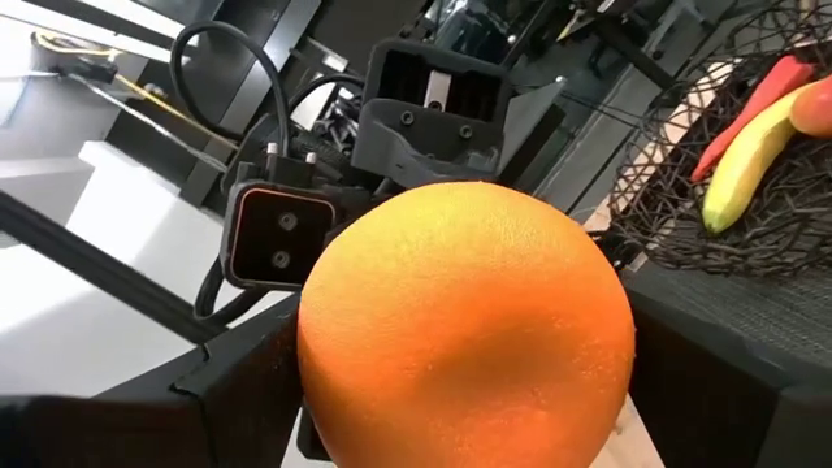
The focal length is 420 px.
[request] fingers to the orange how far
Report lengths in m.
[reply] approximately 0.027 meters
